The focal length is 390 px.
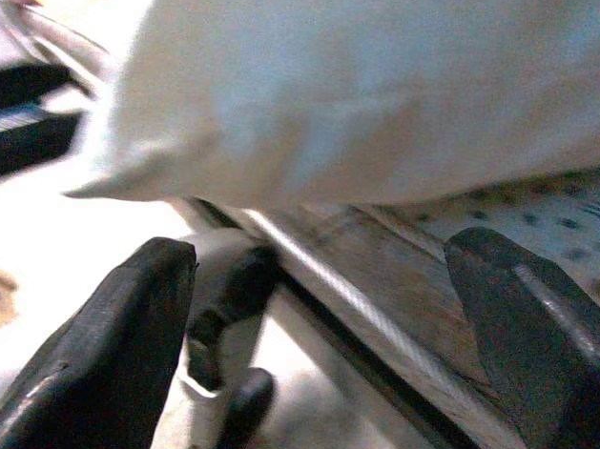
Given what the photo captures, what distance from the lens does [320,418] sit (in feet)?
1.93

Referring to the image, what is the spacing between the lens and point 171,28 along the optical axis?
0.317 feet

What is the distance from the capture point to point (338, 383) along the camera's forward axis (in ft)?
2.00

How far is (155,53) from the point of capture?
0.10 m

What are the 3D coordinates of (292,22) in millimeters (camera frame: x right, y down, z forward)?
(-2, -52, 98)

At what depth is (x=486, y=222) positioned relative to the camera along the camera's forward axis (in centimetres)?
20.0

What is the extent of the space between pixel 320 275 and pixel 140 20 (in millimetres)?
216

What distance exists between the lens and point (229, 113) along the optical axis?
10.3 cm

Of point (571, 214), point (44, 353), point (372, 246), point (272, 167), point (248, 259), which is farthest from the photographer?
point (248, 259)

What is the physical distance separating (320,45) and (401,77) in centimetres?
2.4

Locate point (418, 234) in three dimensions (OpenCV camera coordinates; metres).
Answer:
(0.065, 0.006, 0.212)

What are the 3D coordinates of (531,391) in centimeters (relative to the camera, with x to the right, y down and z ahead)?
(4.2, 3.0, 7.1)

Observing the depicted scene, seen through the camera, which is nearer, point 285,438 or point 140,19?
point 140,19

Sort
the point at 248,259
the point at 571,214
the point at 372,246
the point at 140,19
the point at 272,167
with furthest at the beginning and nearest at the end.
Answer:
the point at 248,259 > the point at 372,246 > the point at 571,214 > the point at 272,167 > the point at 140,19

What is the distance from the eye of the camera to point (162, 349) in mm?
78

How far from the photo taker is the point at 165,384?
80 millimetres

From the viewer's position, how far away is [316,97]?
11.1 cm

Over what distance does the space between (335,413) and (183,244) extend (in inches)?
22.35

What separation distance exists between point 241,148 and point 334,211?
0.15 metres

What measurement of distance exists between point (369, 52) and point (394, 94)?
0.01m

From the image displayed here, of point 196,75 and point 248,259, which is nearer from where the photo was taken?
point 196,75

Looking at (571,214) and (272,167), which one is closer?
(272,167)
